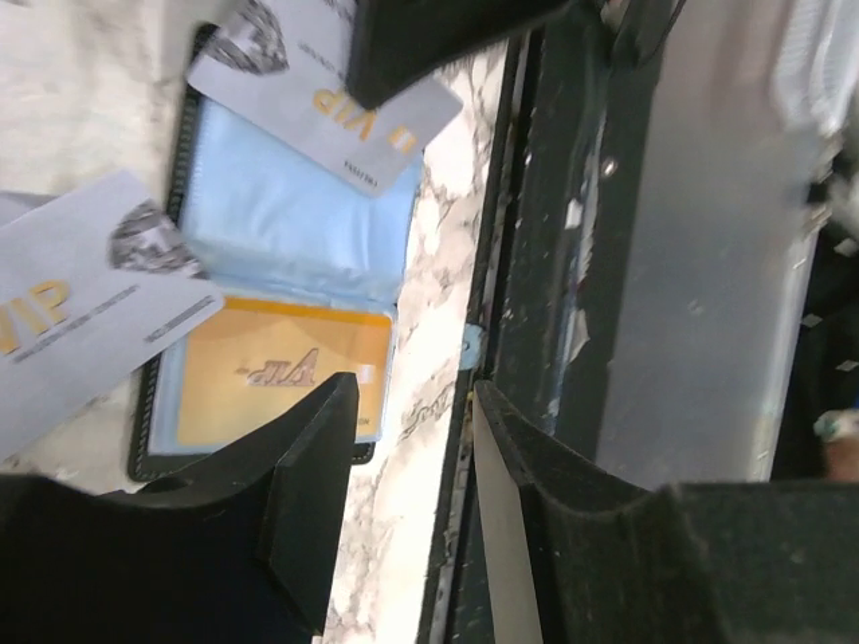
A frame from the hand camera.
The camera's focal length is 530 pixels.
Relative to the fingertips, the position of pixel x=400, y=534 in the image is lower.
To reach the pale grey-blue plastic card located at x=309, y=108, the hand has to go left.
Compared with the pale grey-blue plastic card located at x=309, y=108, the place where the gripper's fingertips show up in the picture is lower.
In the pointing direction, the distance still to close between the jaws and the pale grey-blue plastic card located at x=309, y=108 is 99 millimeters.
